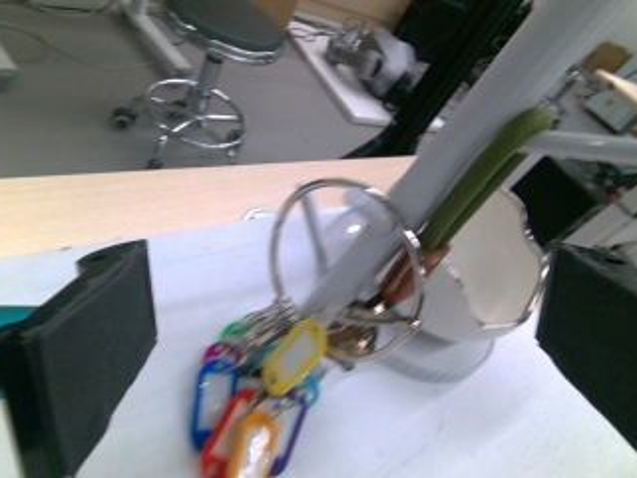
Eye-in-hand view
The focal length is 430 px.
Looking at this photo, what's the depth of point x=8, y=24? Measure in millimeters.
1364

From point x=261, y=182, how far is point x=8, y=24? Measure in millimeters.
1496

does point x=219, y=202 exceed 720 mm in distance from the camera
no

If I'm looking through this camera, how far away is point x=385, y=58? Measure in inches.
80.0

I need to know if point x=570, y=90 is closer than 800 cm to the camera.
yes

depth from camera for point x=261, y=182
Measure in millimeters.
414

